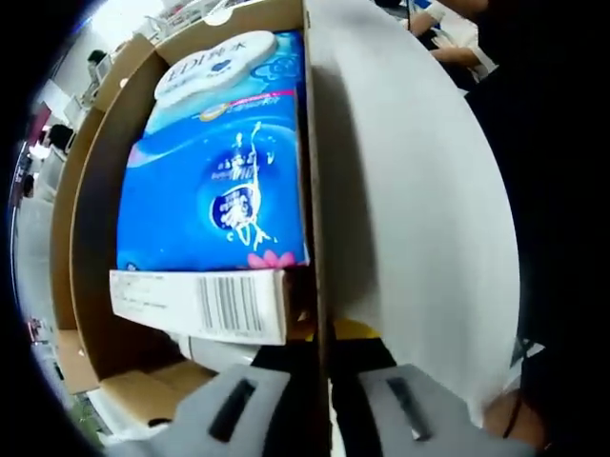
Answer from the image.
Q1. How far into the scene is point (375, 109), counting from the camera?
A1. 15 centimetres or so.

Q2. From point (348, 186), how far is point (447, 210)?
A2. It comes to 8 centimetres.

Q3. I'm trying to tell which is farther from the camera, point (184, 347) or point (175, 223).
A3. My answer is point (184, 347).

